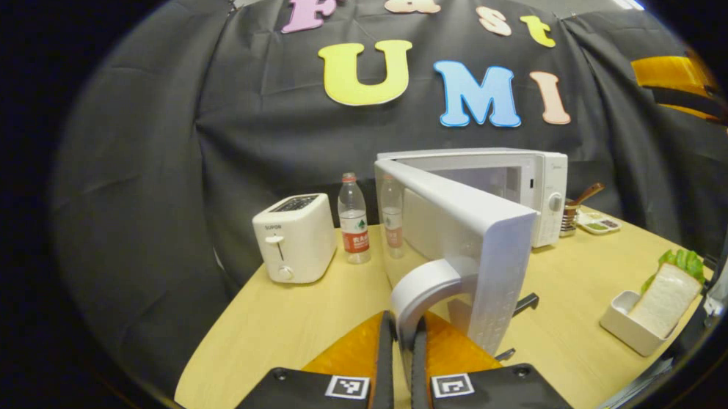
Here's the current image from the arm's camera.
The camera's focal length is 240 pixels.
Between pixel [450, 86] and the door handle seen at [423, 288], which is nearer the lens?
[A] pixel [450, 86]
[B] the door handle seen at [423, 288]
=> B
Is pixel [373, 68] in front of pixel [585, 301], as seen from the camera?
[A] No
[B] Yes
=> A
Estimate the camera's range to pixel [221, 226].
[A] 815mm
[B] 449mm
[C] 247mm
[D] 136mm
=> A
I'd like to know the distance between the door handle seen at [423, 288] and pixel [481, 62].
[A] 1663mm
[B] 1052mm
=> B
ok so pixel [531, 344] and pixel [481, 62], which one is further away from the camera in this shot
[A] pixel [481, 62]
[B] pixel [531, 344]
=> A
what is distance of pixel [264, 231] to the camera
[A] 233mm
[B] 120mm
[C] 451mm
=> C
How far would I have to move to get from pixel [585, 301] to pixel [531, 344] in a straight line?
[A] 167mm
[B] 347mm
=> A
